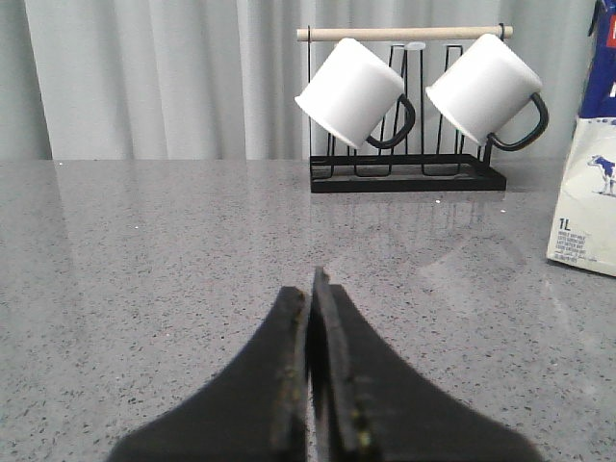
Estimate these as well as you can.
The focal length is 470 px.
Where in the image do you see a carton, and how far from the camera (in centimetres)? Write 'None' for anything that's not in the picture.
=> (589, 182), 33.9 cm
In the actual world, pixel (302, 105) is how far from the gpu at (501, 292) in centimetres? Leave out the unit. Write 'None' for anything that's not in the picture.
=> None
